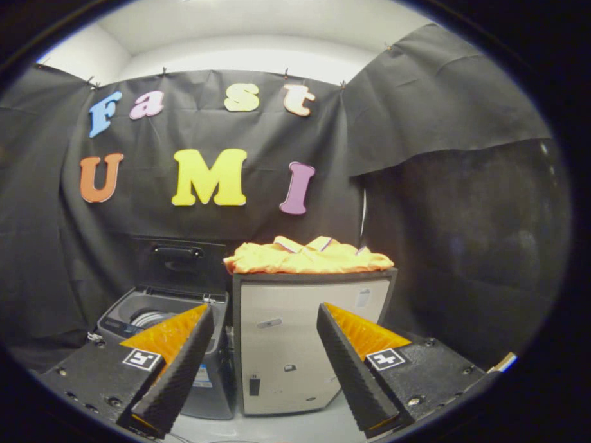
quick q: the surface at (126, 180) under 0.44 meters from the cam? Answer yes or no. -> no
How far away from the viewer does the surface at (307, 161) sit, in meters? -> 1.043 meters
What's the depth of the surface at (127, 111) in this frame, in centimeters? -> 70.5 centimeters
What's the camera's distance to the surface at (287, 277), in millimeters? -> 399 millimeters
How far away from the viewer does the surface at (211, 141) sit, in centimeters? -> 90.4 centimeters
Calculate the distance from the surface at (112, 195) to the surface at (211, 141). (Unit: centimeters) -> 64.1 centimeters
